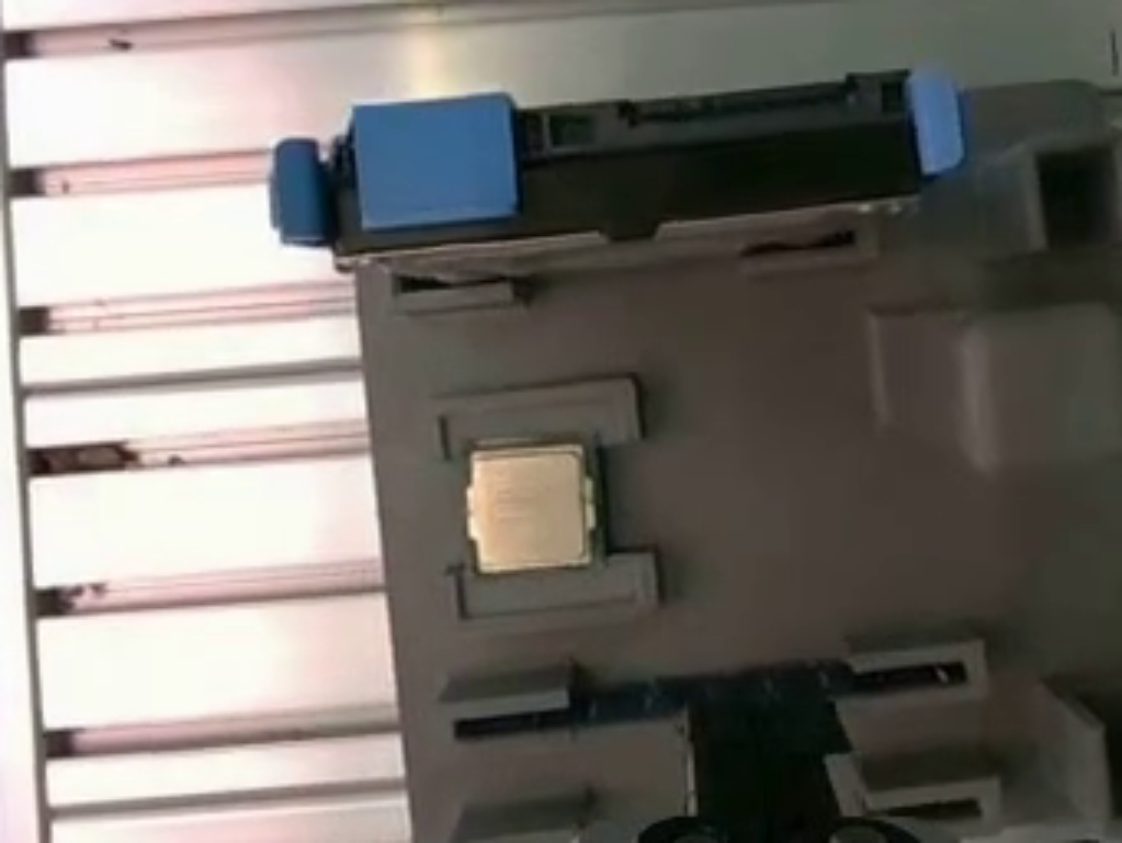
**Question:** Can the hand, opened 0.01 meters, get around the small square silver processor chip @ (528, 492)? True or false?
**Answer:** False

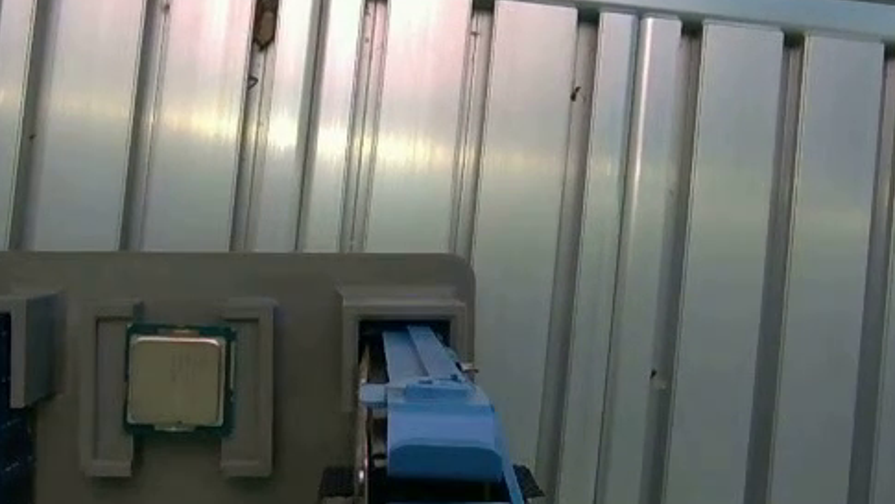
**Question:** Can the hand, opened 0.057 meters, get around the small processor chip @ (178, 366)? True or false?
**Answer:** True

